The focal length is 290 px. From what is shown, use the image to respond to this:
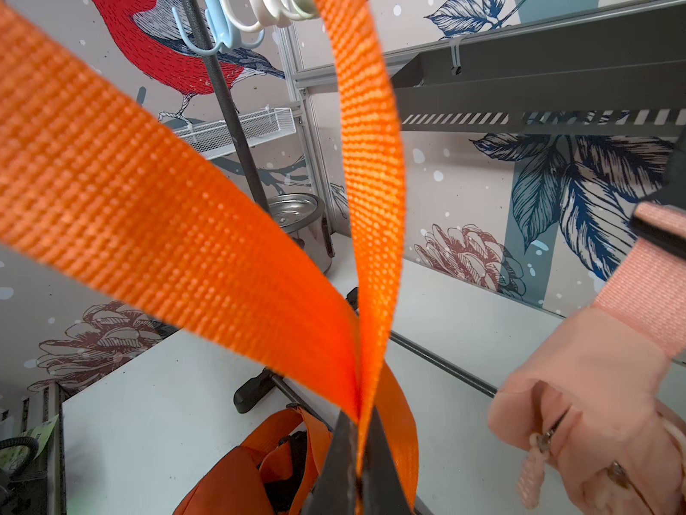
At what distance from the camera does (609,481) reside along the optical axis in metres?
0.158

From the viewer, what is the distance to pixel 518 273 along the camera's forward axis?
56.7cm

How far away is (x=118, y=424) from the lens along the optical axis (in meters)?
0.514

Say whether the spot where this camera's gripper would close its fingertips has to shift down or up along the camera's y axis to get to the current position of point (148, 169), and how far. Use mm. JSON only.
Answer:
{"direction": "up", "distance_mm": 65}

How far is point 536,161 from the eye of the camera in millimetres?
463

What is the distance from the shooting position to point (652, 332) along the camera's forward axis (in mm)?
132

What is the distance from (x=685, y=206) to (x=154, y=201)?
0.183 meters

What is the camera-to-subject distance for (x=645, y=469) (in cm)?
15.5

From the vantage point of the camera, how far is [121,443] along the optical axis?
0.486 meters

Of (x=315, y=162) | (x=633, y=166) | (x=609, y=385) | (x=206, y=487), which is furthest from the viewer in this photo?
(x=315, y=162)

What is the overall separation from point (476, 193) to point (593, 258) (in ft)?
0.719

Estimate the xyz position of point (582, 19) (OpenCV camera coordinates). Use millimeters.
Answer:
(277, -256, 314)

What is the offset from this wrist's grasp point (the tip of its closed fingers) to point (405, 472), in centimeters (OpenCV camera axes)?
(1.8, 2.6, 1.3)

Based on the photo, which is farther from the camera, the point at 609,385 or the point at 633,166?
the point at 633,166

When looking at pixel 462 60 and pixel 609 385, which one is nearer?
pixel 609 385

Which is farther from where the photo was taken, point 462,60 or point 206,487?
point 462,60

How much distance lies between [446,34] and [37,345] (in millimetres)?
933

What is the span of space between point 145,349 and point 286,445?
0.527 metres

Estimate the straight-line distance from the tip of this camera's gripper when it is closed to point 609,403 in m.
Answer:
0.147

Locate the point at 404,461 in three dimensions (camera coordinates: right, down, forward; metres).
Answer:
(0.024, 0.073, 0.110)

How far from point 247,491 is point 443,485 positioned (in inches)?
8.97

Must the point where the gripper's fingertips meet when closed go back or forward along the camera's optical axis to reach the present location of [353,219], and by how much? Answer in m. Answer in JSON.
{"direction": "back", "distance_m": 0.024}

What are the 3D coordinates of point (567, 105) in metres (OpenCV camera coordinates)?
(0.225, -0.142, 0.274)

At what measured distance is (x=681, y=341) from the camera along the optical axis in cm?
12.4

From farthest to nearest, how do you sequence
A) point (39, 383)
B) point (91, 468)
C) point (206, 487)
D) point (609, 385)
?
point (39, 383) → point (91, 468) → point (206, 487) → point (609, 385)

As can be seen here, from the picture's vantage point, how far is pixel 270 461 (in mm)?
366

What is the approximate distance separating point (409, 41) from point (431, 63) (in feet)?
0.344
